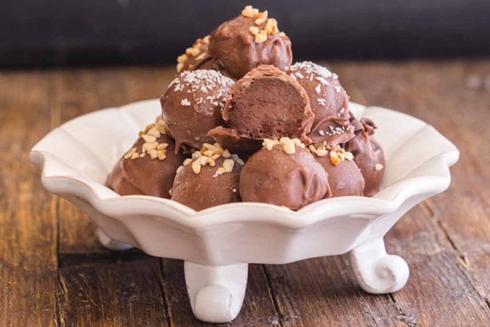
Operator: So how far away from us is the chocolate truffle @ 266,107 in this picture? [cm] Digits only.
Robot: 43.9
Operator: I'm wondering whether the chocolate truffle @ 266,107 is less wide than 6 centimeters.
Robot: Yes.
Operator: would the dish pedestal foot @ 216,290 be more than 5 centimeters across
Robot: No.
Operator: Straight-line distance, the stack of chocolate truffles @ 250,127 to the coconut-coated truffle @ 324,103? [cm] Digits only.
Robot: 3.3
